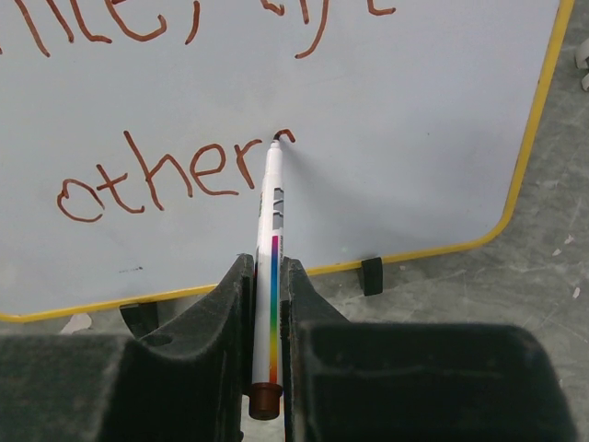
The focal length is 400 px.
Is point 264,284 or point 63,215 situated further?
point 63,215

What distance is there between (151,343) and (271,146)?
0.136 metres

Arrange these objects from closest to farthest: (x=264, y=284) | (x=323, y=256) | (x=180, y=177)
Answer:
(x=264, y=284) < (x=180, y=177) < (x=323, y=256)

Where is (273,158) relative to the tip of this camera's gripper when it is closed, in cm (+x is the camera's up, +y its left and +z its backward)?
(4.7, 0.2, -4.0)

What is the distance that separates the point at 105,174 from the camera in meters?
0.206

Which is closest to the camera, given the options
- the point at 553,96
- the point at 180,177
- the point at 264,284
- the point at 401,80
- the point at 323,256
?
the point at 264,284

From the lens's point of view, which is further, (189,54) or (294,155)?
(294,155)

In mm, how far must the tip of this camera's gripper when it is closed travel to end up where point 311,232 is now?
91

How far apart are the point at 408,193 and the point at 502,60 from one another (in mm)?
80

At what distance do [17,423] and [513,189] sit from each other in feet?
0.861

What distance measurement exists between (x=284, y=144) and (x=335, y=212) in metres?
0.054

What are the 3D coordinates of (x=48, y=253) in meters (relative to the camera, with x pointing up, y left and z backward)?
(-0.020, 0.147, -0.235)

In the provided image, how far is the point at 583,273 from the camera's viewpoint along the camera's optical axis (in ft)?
0.978

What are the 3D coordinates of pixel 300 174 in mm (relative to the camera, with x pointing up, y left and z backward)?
(24, -3, -209)

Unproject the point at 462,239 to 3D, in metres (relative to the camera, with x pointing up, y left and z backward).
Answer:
(-0.012, -0.110, -0.263)

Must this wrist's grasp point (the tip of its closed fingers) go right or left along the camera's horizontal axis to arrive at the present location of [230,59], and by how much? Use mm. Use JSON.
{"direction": "left", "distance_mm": 19}

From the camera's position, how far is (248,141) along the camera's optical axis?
0.196 metres

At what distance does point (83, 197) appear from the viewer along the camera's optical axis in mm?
214

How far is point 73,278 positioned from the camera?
24.8 centimetres

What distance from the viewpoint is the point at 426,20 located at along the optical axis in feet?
0.557

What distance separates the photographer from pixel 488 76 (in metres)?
0.190

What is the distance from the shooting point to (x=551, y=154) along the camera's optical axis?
12.53 inches

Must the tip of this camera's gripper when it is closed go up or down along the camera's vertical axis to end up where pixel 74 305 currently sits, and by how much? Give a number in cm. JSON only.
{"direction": "down", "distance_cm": 3.8}

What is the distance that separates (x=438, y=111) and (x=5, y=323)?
1.055 ft

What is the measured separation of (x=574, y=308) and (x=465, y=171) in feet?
0.514

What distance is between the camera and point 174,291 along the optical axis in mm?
264
